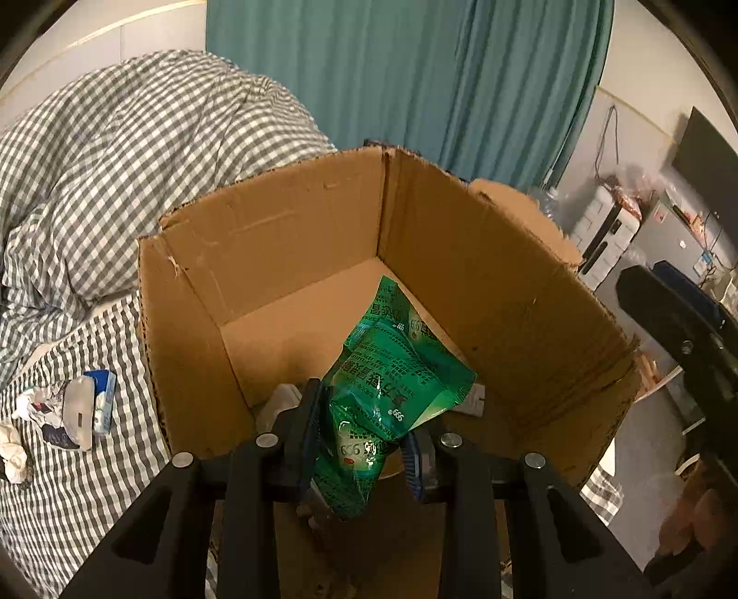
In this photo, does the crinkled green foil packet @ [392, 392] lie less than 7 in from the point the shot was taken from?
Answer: yes
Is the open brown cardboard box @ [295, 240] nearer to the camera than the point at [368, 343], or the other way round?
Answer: point at [368, 343]
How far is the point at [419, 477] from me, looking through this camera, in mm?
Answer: 70
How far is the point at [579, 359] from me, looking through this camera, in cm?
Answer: 15.8
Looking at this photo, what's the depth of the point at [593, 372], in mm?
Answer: 147
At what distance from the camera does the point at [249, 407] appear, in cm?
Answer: 23.9
